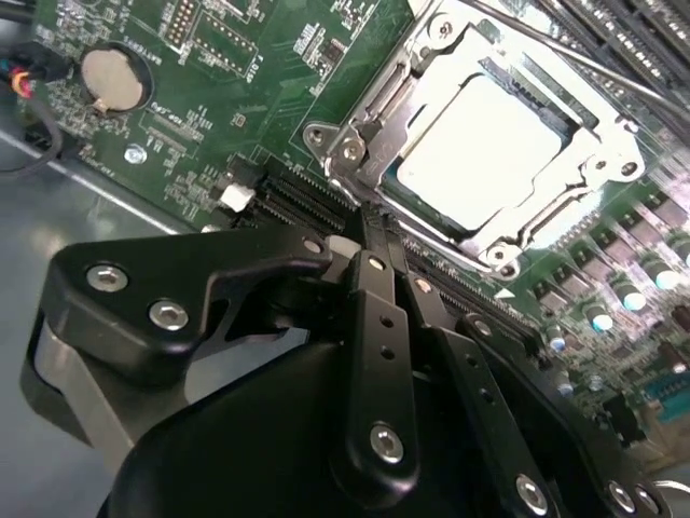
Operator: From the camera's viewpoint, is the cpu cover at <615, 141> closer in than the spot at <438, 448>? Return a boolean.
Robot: false
